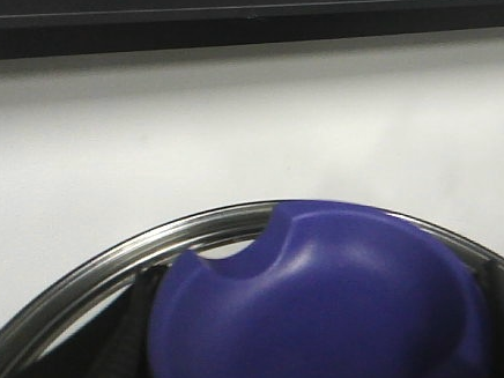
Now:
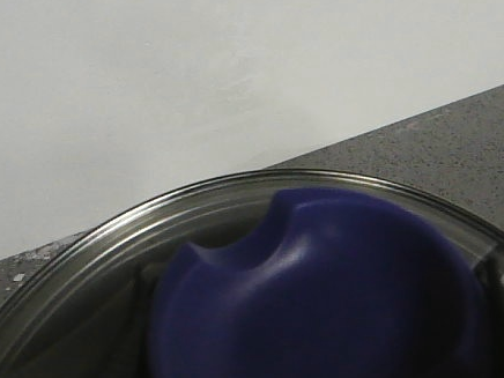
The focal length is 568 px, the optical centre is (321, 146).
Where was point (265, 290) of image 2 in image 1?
moved
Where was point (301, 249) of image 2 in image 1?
moved
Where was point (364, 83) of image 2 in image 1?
out of view
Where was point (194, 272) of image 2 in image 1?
on the gripper
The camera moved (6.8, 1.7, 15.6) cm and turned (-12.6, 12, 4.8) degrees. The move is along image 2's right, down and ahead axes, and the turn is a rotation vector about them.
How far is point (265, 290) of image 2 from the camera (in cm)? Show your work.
Match in image 1: it moved, so can't triangulate
Depth ≈ 11.0 cm
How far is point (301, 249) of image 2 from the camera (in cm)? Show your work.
Match in image 1: it moved, so can't triangulate
Depth ≈ 11.5 cm
